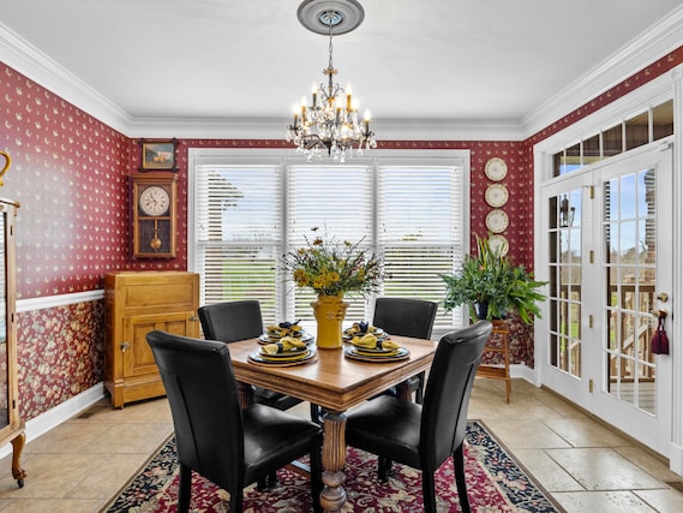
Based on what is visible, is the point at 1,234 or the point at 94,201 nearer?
the point at 1,234

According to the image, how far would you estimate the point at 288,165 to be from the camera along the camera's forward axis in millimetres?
4370

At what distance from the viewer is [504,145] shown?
4455 mm

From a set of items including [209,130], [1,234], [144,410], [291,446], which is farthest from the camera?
[209,130]

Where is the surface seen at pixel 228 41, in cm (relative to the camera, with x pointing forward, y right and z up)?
(270, -74, 142)

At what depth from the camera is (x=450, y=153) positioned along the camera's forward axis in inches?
174

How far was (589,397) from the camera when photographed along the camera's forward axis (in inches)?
134

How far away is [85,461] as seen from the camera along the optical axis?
8.51 ft

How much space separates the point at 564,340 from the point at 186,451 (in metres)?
3.37

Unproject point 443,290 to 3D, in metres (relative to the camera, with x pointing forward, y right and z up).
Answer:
(4.43, 1.09, -0.36)

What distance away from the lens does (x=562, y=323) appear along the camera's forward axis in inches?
151

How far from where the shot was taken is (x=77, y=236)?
3477 mm

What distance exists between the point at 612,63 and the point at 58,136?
424 cm

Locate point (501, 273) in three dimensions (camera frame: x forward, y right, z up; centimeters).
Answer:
(377, 145, -15)

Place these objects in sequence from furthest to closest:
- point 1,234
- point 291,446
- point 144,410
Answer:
point 144,410, point 1,234, point 291,446

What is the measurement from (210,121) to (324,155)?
124cm

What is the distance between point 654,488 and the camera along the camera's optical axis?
235 cm

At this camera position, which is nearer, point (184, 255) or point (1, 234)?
point (1, 234)

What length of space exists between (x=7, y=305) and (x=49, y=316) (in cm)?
90

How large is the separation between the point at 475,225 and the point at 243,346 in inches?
116

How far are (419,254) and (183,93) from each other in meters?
2.76

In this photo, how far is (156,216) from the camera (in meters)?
4.23

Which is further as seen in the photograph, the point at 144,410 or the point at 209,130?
the point at 209,130
